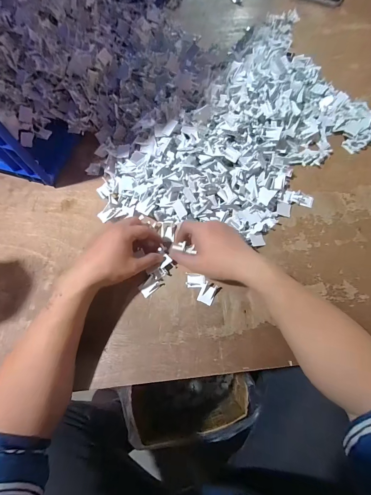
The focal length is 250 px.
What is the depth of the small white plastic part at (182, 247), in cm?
41.9
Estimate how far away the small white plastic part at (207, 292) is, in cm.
40.6
